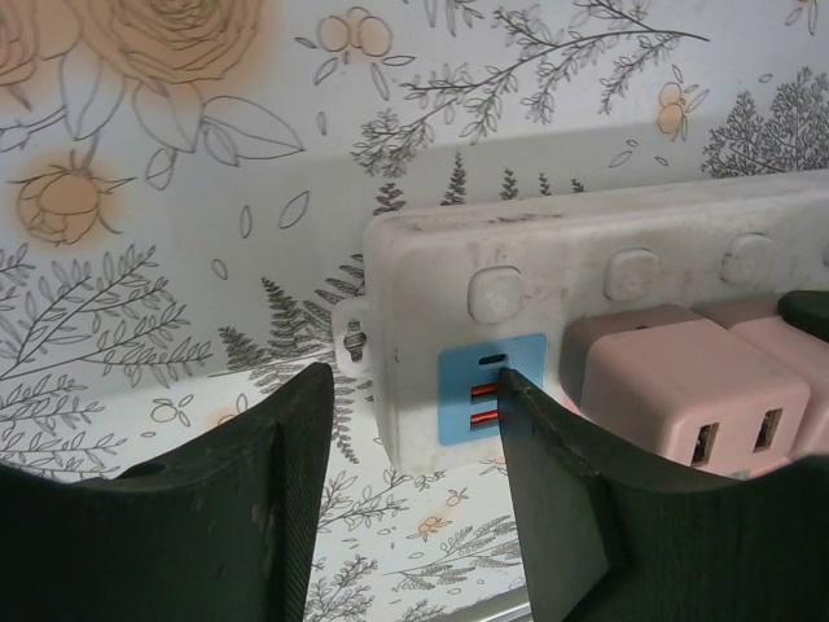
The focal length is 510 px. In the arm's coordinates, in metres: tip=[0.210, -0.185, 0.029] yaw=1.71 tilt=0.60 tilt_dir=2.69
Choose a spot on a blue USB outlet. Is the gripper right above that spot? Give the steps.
Blue USB outlet: pixel (468, 369)
Spot straight below the gripper: (413, 375)
Offset right in the image: about 0.014 m
Offset up in the image: about 0.004 m
Image right, in the arm's axes = (cos(yaw), sin(yaw)) = (cos(1.71), sin(1.71)) = (-0.139, 0.990)
Image up, in the arm's axes = (-sin(yaw), cos(yaw)) = (-0.990, -0.139)
Move = offset right * image right + offset up * image up = 0.014 * (-0.139, 0.990) + 0.004 * (-0.990, -0.139) = (-0.006, 0.013) m
Target = tip + move = (0.210, -0.185) + (-0.006, 0.013) = (0.204, -0.172) m
Distance to move = sqrt((-0.006)^2 + 0.013^2) = 0.014 m
Lined up (within 0.02 m)? 0.014 < 0.02, so yes
